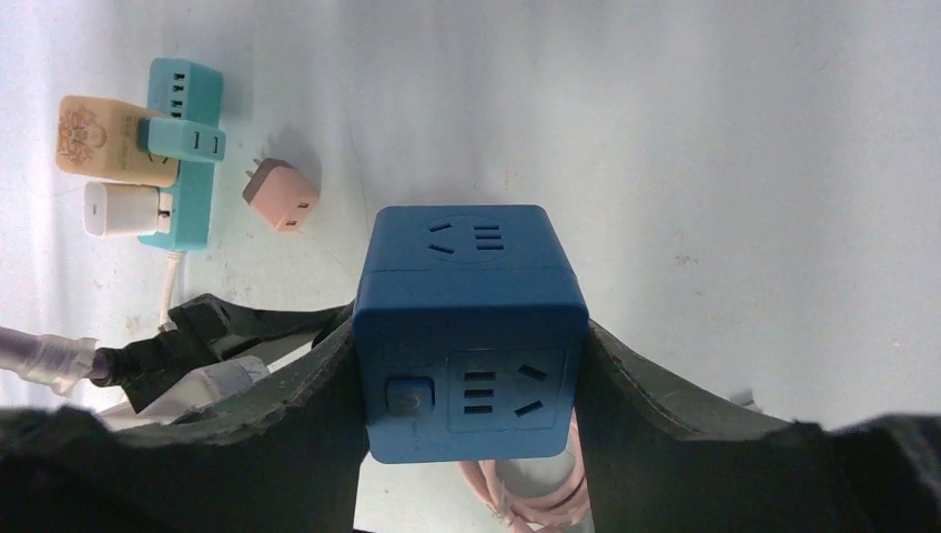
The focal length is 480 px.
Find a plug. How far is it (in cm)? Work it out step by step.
Position in the image: (99, 152)
Opposite edges: (112, 179), (124, 102)
Size in the image = sqrt((124 - 112)**2 + (179 - 102)**2) = 78 px
Real size ~ 5.6 cm
Depth = focal length * real size / size in the image = 480 * 5.6 / 78 = 34.5 cm
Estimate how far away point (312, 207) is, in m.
0.380
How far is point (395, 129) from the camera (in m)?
0.353
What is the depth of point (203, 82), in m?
0.396
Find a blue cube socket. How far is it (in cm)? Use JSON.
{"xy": [472, 311], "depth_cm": 11.4}
